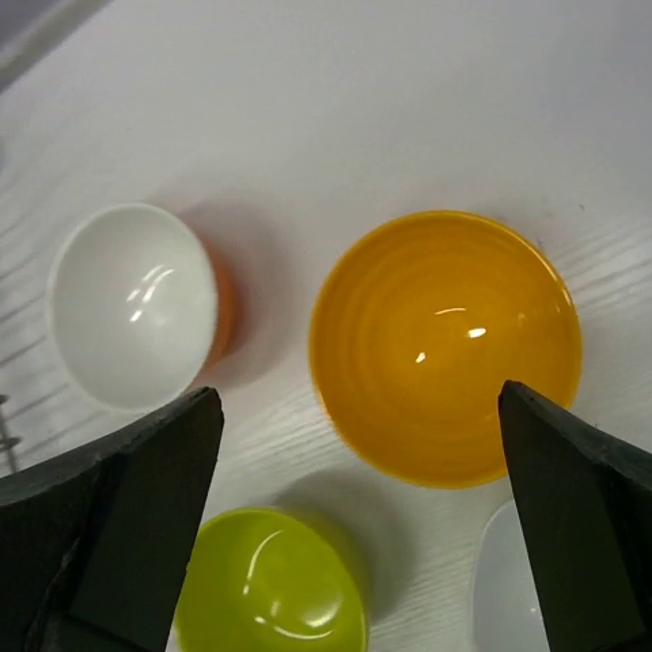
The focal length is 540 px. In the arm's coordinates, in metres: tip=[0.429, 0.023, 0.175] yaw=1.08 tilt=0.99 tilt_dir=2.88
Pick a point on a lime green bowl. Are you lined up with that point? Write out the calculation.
Lime green bowl: pixel (275, 583)
Going straight down, the gripper lands at: (456, 385)
Error right in the image ≈ -0.112 m
Error up in the image ≈ -0.118 m
Image right, in the arm's axes = (cos(yaw), sin(yaw)) = (cos(1.08), sin(1.08)) = (0.471, 0.882)
Image up, in the arm's axes = (-sin(yaw), cos(yaw)) = (-0.882, 0.471)
Move = error right * image right + error up * image up = -0.112 * (0.471, 0.882) + (-0.118) * (-0.882, 0.471) = (0.051, -0.154) m
Goal = tip + move = (0.429, 0.023) + (0.051, -0.154) = (0.480, -0.131) m
Distance to move = sqrt(0.051^2 + (-0.154)^2) = 0.162 m
Lined up (within 0.02 m)? 0.162 >= 0.02, so no
